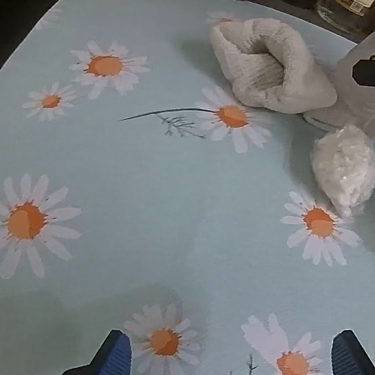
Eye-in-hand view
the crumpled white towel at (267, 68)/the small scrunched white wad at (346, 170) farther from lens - the crumpled white towel
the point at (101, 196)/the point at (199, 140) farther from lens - the point at (199, 140)
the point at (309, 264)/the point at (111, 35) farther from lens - the point at (111, 35)
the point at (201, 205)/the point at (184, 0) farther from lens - the point at (184, 0)
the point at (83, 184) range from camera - 20 cm
